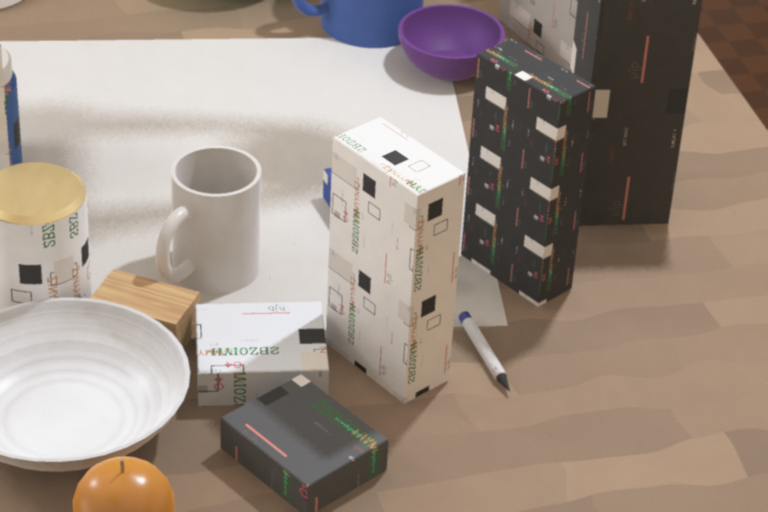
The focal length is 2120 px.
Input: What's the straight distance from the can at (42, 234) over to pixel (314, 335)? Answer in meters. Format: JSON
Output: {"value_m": 0.20}
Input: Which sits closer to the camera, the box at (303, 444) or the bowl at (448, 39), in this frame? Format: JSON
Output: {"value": "box"}
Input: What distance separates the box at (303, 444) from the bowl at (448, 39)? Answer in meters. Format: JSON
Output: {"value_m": 0.57}
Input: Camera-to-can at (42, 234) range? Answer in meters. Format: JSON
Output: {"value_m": 1.46}
